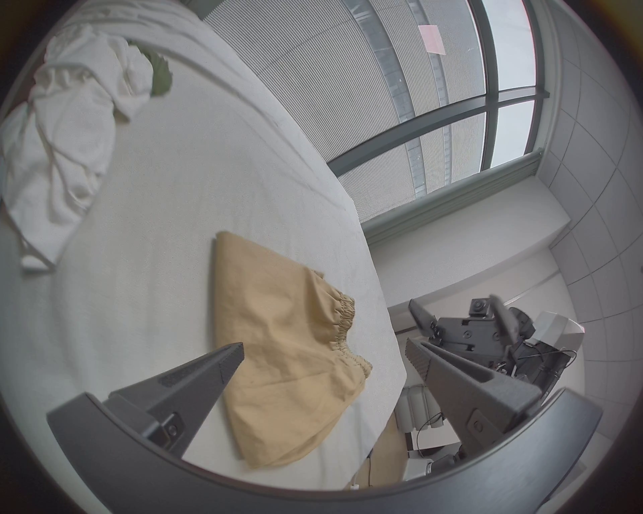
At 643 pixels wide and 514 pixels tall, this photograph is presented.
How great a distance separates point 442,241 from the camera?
1646 millimetres

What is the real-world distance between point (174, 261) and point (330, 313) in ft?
0.727

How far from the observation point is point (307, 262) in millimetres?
360

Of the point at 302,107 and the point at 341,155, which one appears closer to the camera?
the point at 302,107

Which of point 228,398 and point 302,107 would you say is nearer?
point 228,398

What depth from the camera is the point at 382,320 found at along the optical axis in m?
0.768

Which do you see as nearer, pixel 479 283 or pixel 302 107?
pixel 302 107

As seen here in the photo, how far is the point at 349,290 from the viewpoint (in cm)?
51.0

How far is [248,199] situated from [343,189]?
1.133m

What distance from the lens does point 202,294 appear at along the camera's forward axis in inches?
5.98

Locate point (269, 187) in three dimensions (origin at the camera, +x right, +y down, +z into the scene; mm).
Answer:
(-105, -143, 333)

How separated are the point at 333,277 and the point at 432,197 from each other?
5.243ft

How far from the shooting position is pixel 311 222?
1.500 feet

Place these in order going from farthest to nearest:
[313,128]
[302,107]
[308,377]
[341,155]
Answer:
[341,155] → [313,128] → [302,107] → [308,377]

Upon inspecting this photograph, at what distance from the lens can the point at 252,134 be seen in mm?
342

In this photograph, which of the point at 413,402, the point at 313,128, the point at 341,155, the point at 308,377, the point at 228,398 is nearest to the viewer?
the point at 228,398

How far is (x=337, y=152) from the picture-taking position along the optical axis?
1218 millimetres

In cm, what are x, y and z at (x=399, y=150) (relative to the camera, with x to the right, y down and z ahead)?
(61.5, -83.7, 114.8)

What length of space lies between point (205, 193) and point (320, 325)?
9.73 inches

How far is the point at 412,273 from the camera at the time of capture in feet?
5.630

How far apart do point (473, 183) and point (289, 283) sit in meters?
2.081

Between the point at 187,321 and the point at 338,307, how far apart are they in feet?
0.730

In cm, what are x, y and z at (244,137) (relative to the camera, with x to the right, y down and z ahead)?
(-16.5, -25.8, 30.6)
